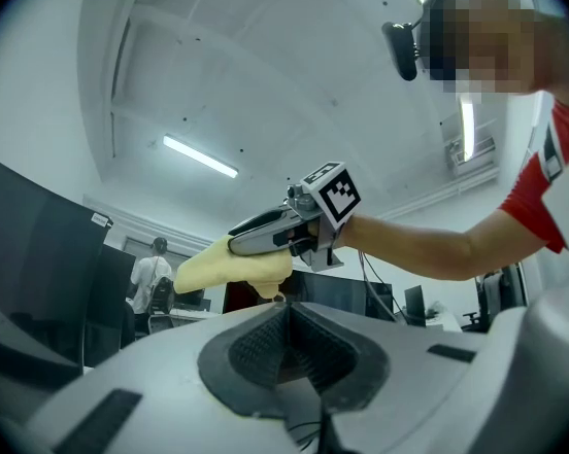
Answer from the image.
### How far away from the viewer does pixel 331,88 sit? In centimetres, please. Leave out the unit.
160.3

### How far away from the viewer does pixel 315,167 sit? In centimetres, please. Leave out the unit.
287.0

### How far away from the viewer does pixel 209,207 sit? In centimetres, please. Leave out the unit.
334.5

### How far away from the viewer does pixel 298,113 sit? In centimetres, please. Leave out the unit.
199.1

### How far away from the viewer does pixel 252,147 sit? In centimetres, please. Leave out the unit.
254.3

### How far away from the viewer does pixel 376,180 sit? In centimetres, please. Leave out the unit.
297.4

